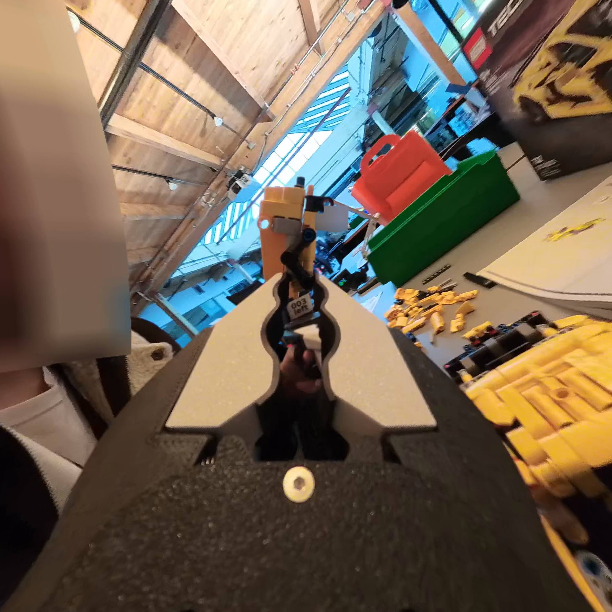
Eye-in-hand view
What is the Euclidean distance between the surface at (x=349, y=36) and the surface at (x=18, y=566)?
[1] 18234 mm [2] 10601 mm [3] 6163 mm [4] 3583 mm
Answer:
[3]
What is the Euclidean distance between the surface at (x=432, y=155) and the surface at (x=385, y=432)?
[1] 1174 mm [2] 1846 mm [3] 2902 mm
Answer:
[1]
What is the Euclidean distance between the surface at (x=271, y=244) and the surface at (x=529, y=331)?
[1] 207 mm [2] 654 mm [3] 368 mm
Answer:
[1]
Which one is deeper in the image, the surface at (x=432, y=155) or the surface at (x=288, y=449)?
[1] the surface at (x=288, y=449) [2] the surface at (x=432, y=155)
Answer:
[2]
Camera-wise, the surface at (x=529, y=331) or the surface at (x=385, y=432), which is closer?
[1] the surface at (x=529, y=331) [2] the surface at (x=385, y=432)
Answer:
[2]
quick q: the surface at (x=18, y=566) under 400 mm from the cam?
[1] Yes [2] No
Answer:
[1]
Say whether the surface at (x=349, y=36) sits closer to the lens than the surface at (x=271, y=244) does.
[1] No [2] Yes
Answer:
[1]
